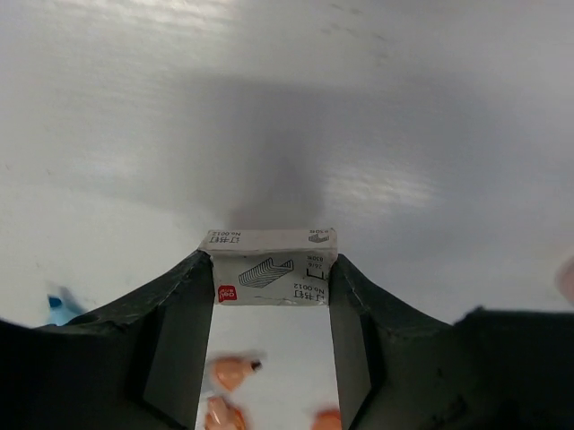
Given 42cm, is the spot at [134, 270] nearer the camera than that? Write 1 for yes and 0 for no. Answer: 1
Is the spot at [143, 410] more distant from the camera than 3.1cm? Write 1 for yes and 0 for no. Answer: 1
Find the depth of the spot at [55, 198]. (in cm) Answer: around 15.3cm
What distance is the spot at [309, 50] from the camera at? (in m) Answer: around 0.124m
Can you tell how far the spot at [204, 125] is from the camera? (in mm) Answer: around 138mm
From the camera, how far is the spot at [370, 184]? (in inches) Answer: around 6.1in
